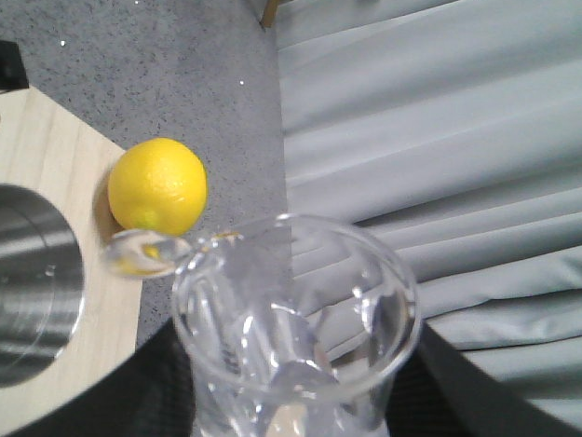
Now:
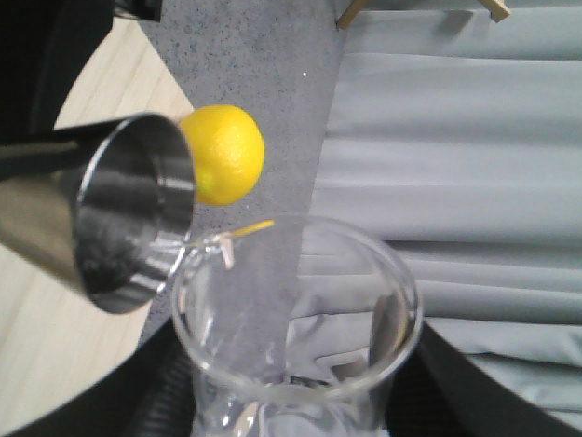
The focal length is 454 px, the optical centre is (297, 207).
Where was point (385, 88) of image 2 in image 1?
[326, 72]
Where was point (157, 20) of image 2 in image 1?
[26, 86]
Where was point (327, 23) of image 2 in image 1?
[250, 27]
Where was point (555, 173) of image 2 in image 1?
[510, 105]
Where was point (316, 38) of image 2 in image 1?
[243, 45]
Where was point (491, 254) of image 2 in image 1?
[471, 201]
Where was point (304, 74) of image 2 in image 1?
[242, 82]
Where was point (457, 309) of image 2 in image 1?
[453, 264]
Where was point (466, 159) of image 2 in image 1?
[423, 117]
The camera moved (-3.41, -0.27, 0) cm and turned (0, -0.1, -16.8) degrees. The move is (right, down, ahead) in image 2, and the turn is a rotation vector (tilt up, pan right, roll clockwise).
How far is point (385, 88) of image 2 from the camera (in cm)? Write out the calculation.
Match in image 1: (326, 72)
Lens distortion: small
Corrected for the turn = (326, 72) rotated by (0, 0.1, 16.8) degrees = (365, 86)
Parallax in x = 365 − 385 = -20 px
Pixels from centre = 365 − 297 = 68 px
Depth = (focal length × move right − pixels from centre × move ahead) ÷ parallax = (454 × (-3.41) − 68 × 0) ÷ (-20) = (-1548.14 − 0) ÷ (-20) = -1548.14 ÷ (-20) = 77.4 cm
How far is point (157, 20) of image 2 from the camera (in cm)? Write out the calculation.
Match in image 1: (26, 86)
Lens distortion: small
Corrected for the turn = (26, 86) rotated by (0, 0.1, 16.8) degrees = (74, 13)
Parallax in x = 74 − 157 = -83 px
Pixels from centre = 74 − 297 = -223 px
Depth = (focal length × move right − pixels from centre × move ahead) ÷ parallax = (454 × (-3.41) − (-223) × 0) ÷ (-83) = (-1548.14 − 0) ÷ (-83) = -1548.14 ÷ (-83) = 18.7 cm
